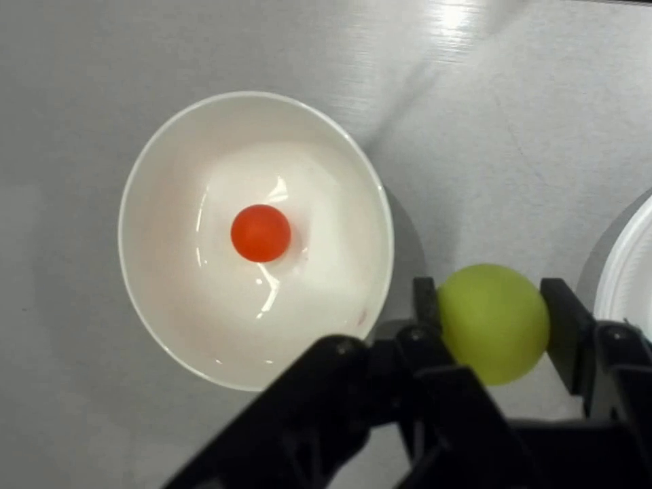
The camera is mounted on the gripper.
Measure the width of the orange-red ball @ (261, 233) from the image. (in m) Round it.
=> 0.04
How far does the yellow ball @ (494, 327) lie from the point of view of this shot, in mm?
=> 152
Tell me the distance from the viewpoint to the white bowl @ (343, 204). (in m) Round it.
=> 0.34
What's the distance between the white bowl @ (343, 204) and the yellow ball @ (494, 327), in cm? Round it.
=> 21
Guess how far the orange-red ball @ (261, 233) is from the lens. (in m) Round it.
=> 0.33
